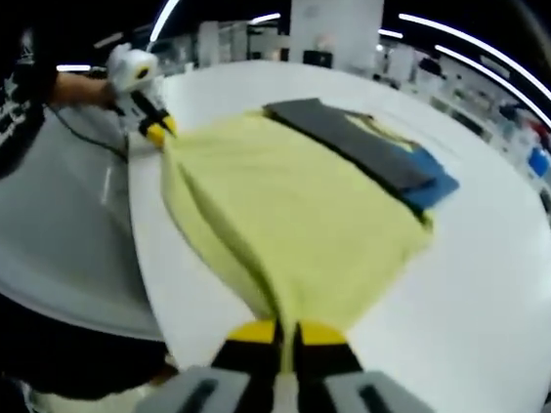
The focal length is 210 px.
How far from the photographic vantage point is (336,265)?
0.465ft

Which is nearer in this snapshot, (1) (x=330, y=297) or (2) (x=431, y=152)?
(1) (x=330, y=297)

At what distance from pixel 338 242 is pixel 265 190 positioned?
8.2 cm

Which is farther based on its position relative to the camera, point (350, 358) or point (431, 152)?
point (431, 152)

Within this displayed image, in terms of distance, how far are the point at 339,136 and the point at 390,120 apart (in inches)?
7.99

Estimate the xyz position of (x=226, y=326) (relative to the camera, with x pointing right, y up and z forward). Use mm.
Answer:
(-33, -78, 115)

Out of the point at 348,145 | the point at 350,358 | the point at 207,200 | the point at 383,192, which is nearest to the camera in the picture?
the point at 350,358

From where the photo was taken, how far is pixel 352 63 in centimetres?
212.7

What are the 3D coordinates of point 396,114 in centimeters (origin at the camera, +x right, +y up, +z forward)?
(30.3, 24.3, 42.4)

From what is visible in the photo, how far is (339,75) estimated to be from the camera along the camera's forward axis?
0.84 meters

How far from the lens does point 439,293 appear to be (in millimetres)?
118

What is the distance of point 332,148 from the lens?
0.886 ft

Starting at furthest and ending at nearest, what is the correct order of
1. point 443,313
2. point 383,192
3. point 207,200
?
point 383,192
point 207,200
point 443,313

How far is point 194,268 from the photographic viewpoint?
0.15 meters

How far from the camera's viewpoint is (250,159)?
0.23 metres

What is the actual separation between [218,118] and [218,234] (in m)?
0.30

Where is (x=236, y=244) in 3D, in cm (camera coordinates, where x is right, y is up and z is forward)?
(-2.9, -2.8, 14.9)

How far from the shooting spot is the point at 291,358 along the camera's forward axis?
0.09 m

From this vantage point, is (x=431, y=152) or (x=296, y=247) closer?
(x=296, y=247)

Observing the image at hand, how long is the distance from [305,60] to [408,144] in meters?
2.72

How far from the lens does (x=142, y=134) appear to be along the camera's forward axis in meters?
0.26

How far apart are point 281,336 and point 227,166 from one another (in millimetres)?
182

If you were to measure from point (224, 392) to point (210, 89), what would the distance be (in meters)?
0.77
